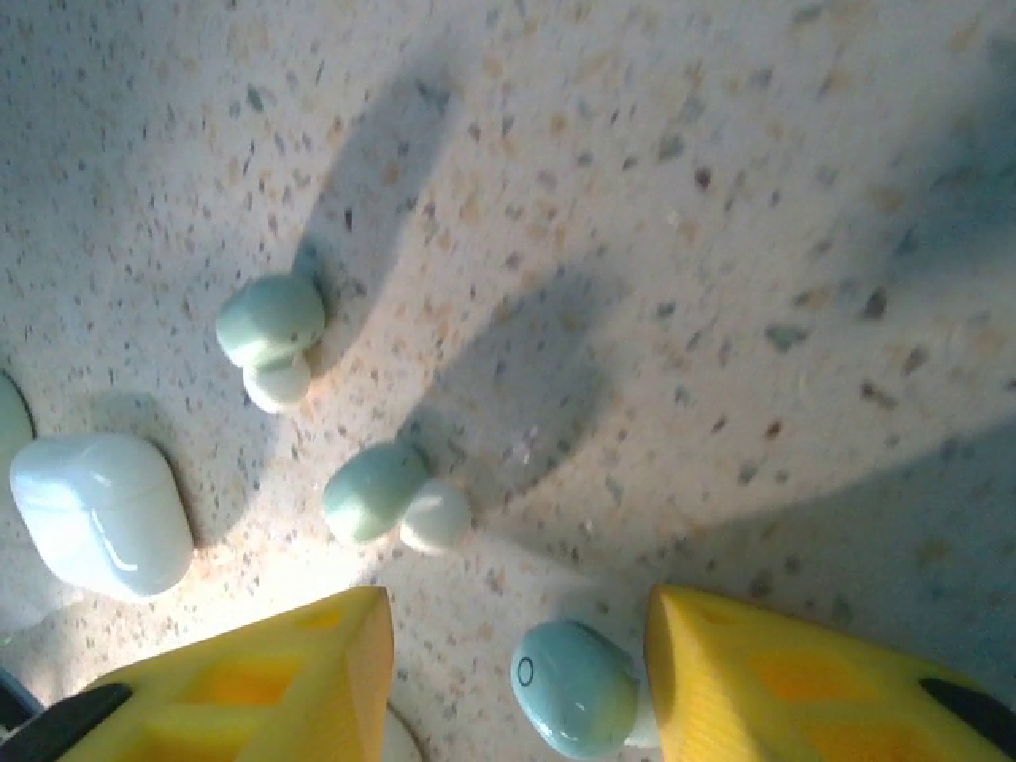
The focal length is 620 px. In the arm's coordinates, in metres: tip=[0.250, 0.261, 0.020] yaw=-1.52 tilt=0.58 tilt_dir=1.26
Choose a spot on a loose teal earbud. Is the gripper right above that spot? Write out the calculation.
Loose teal earbud: at (575, 686)
Spot straight below the gripper: (555, 581)
Error right in the image ≈ 0.009 m
Error up in the image ≈ -0.008 m
Image right, in the arm's axes = (cos(yaw), sin(yaw)) = (cos(-1.52), sin(-1.52)) = (0.051, -0.999)
Image up, in the arm's axes = (-sin(yaw), cos(yaw)) = (0.999, 0.051)
Move = error right × image right + error up × image up = 0.009 × (0.051, -0.999) + (-0.008) × (0.999, 0.051) = (-0.008, -0.009) m
Goal = tip + move = (0.250, 0.261) + (-0.008, -0.009) = (0.242, 0.252) m
Distance to move = √((-0.008)² + (-0.009)²) = 0.012 m
Lined up (within 0.02 m)? 0.012 < 0.02, so yes
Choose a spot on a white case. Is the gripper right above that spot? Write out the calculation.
White case: at (99, 511)
Spot straight below the gripper: (555, 581)
Error right in the image ≈ -0.113 m
Error up in the image ≈ -0.007 m (measured parallel to the ground, though from here the point appears above the landing spot)
Image right, in the arm's axes = (cos(yaw), sin(yaw)) = (cos(-1.52), sin(-1.52)) = (0.051, -0.999)
Image up, in the arm's axes = (-sin(yaw), cos(yaw)) = (0.999, 0.051)
Move = error right × image right + error up × image up = -0.113 × (0.051, -0.999) + (-0.007) × (0.999, 0.051) = (-0.013, 0.113) m
Goal = tip + move = (0.250, 0.261) + (-0.013, 0.113) = (0.237, 0.374) m
Distance to move = √((-0.013)² + 0.113²) = 0.114 m
Lined up (within 0.02 m)? 0.114 ≥ 0.02, so no
